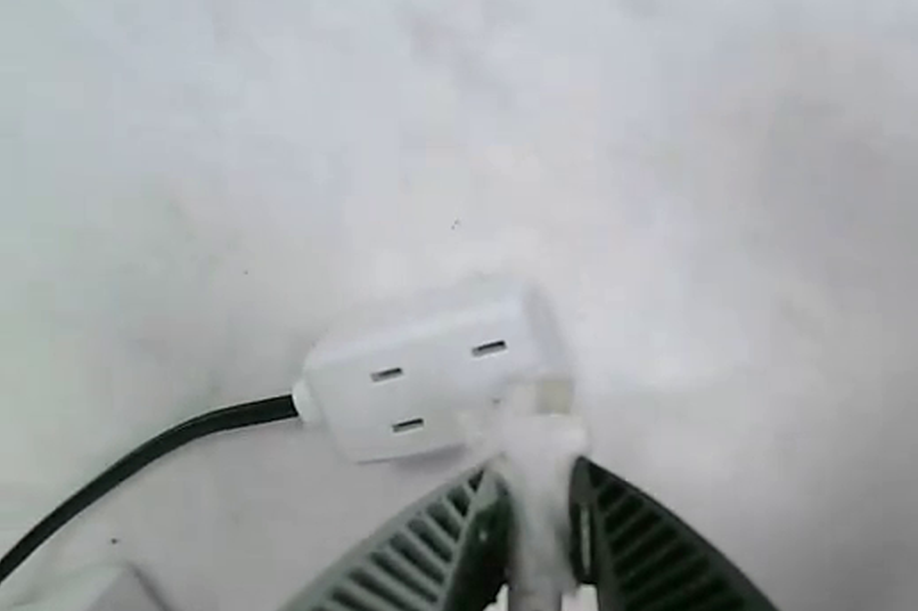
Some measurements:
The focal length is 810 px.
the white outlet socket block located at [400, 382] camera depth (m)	0.167
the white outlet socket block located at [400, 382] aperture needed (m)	0.033
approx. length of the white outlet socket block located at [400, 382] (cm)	5.8
